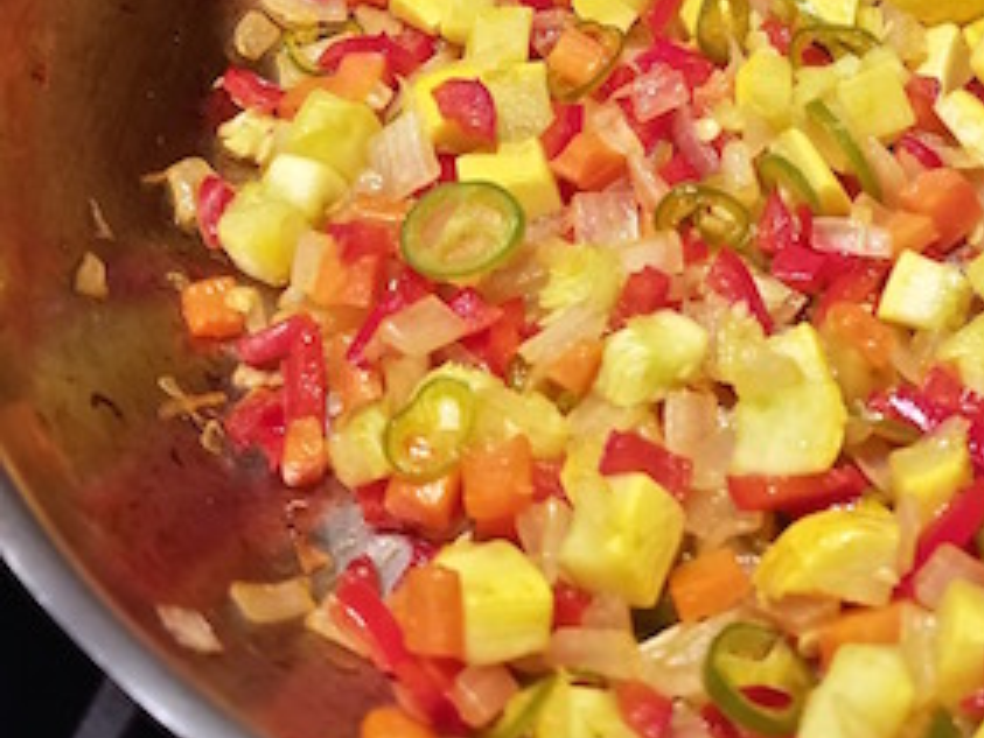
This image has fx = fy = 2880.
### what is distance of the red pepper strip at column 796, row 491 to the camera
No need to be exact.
Estimated at 34 cm.

